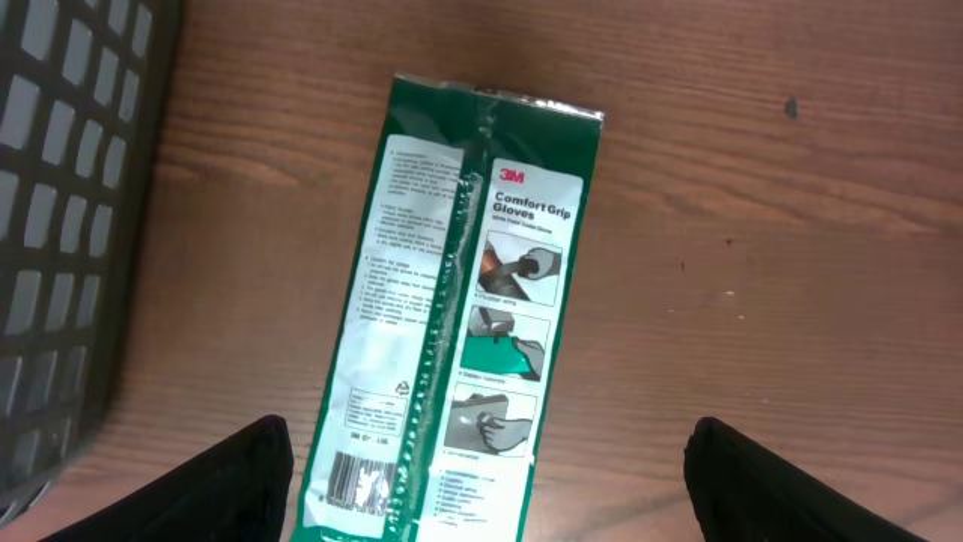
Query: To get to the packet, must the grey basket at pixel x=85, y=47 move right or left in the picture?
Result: Right.
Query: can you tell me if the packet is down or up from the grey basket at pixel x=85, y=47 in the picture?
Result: Down.
